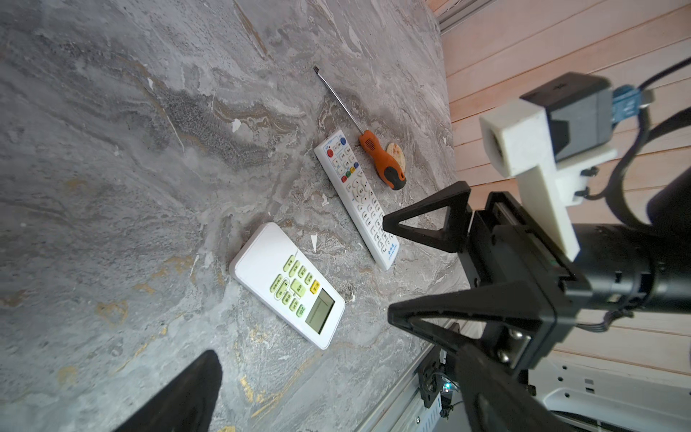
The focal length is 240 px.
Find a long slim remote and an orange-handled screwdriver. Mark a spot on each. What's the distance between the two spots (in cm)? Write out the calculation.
Long slim remote: pixel (357, 198), depth ~ 30.2 cm
Orange-handled screwdriver: pixel (382, 160), depth ~ 35.4 cm
Offset in the image plane ~ 6.9 cm
Depth offset = 35.4 - 30.2 = 5.2 cm
Straight-line distance = sqrt(offset in the image plane**2 + depth offset**2) = sqrt(6.9**2 + 5.2**2) = 8.6 cm
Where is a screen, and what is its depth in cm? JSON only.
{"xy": [320, 312], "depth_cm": 25.2}
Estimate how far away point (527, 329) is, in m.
0.123
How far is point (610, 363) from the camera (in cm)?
56.2
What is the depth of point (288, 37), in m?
0.269
